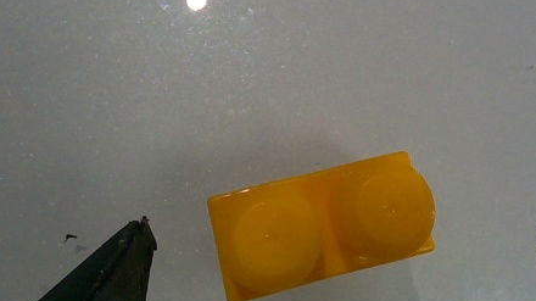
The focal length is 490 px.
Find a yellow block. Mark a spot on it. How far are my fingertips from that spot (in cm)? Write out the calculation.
Where the fingertips would meet: at (333, 213), depth: about 10.2 cm
Yellow block: at (292, 232), depth: about 12.3 cm
Forward = object depth - fingertip depth = 12.3 - 10.2 = 2.1 cm
Right of the fingertips: about -0.8 cm
Down from the fingertips: about 0.9 cm
Total distance = sqrt(forward^2 + right^2 + down^2) = sqrt(2.1^2 + (-0.8)^2 + 0.9^2) = 2.4 cm
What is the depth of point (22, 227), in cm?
17.7
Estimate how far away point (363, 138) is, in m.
0.19
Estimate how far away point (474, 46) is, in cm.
20.6
